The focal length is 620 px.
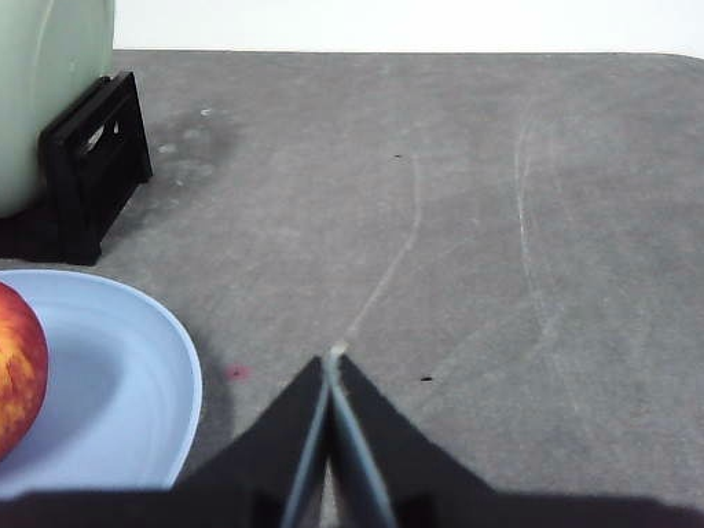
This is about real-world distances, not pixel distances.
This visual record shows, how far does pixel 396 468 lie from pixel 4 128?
0.955 feet

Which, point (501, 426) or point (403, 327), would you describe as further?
point (403, 327)

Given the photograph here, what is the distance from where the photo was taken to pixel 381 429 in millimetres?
96

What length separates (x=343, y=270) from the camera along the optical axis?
0.36m

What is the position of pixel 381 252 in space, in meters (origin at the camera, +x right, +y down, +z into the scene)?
(0.018, -0.007, 0.378)

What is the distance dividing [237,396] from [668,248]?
276mm

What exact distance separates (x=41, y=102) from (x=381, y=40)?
0.47 meters

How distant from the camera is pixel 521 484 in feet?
0.81

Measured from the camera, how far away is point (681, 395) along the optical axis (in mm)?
287

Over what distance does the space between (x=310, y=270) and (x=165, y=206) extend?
0.408 ft

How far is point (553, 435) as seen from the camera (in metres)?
0.27

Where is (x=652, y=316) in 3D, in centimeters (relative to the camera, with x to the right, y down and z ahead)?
(15.7, 2.8, 33.3)

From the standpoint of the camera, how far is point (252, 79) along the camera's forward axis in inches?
24.91

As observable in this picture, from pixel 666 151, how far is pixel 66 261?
44.9cm

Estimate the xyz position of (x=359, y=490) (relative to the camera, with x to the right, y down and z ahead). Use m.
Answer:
(0.001, 0.034, 0.093)

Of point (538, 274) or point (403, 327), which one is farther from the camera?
point (538, 274)

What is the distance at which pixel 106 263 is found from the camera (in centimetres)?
36.3

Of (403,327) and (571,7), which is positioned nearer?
(403,327)

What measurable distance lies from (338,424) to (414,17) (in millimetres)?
661

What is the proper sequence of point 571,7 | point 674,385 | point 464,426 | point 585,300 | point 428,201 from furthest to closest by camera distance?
point 571,7 > point 428,201 > point 585,300 > point 674,385 > point 464,426

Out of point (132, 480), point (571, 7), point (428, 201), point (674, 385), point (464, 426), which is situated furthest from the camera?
point (571, 7)

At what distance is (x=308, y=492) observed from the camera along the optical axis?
0.10 metres

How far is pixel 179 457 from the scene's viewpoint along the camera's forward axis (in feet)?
0.73
